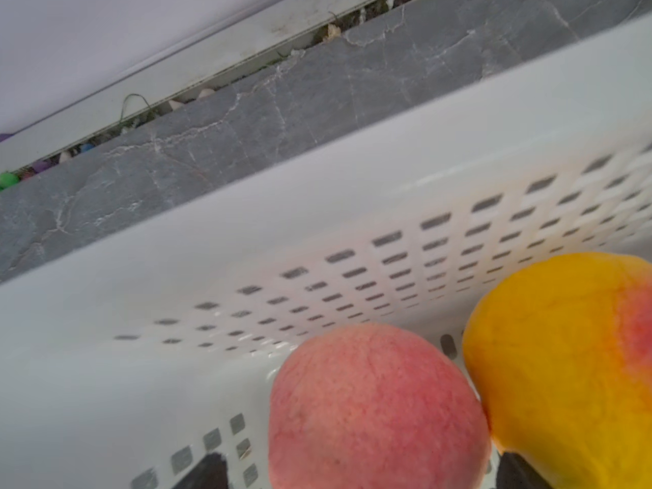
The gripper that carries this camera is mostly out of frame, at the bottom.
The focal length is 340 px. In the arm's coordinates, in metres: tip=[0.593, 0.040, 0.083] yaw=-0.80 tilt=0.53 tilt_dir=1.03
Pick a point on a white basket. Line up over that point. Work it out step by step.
White basket: pixel (26, 365)
Going straight down, the gripper lands at: (360, 477)
Gap right in the picture ≈ -0.070 m
Gap up in the picture ≈ 0.032 m
Picture right, in the arm's axes = (cos(yaw), sin(yaw)) = (cos(-0.80), sin(-0.80)) = (0.697, -0.717)
Picture up, in the arm's axes = (-sin(yaw), cos(yaw)) = (0.717, 0.697)
Move = gap right × picture right + gap up × picture up = -0.070 × (0.697, -0.717) + 0.032 × (0.717, 0.697) = (-0.026, 0.072) m
Goal = tip + move = (0.593, 0.040) + (-0.026, 0.072) = (0.567, 0.112) m
Length of the move = √((-0.026)² + 0.072²) = 0.077 m
Lined up already (within 0.02 m)? 0.077 ≥ 0.02, so no
